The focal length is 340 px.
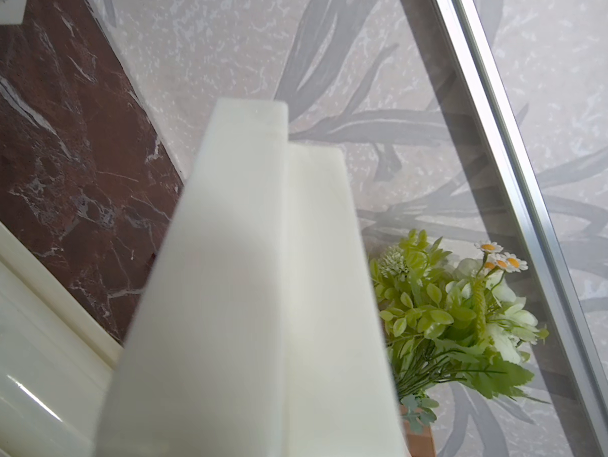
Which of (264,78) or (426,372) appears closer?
(426,372)

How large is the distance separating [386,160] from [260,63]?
211mm

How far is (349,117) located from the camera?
18.49 inches

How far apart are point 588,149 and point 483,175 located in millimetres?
103

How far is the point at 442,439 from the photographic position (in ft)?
1.939

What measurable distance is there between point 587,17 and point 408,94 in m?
0.174

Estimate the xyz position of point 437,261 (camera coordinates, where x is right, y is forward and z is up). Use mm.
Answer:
(148, 414, -35)

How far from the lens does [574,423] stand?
0.540 meters

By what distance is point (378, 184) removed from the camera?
491 millimetres

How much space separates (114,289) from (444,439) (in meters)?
0.563

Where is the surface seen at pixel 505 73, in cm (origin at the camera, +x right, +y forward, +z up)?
(22.3, 42.7, 16.3)

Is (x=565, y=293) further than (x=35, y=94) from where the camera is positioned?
Yes

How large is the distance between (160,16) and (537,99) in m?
0.491

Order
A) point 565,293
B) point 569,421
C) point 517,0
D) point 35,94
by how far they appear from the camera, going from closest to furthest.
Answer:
point 35,94, point 517,0, point 565,293, point 569,421

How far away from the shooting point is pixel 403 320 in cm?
37.6

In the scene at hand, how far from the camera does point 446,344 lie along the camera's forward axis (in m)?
0.375

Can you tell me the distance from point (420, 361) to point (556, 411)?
26.8cm

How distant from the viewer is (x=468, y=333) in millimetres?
356

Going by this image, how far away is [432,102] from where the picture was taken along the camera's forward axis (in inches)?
17.65

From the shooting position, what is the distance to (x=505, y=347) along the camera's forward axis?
0.360 m

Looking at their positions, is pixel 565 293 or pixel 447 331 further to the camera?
pixel 565 293

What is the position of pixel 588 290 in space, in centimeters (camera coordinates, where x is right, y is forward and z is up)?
(35.0, 48.3, -7.4)

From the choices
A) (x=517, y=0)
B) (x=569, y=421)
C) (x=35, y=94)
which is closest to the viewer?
(x=35, y=94)
